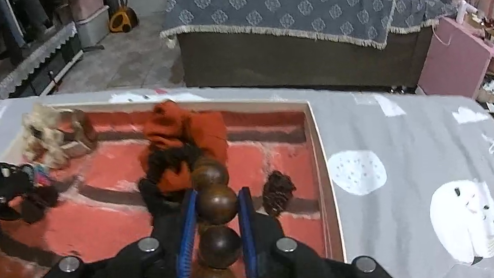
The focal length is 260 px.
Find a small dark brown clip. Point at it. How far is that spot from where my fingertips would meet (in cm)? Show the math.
Where the fingertips would meet: pixel (217, 198), depth: about 12.9 cm
Small dark brown clip: pixel (279, 187), depth: about 19.8 cm
Forward = object depth - fingertip depth = 19.8 - 12.9 = 6.9 cm
Right of the fingertips: about 4.9 cm
Down from the fingertips: about 1.1 cm
Total distance = sqrt(forward^2 + right^2 + down^2) = sqrt(6.9^2 + 4.9^2 + 1.1^2) = 8.5 cm
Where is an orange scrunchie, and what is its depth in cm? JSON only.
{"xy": [189, 128], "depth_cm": 22.9}
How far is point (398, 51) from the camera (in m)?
1.332
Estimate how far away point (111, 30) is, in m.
2.815
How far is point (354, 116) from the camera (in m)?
0.278
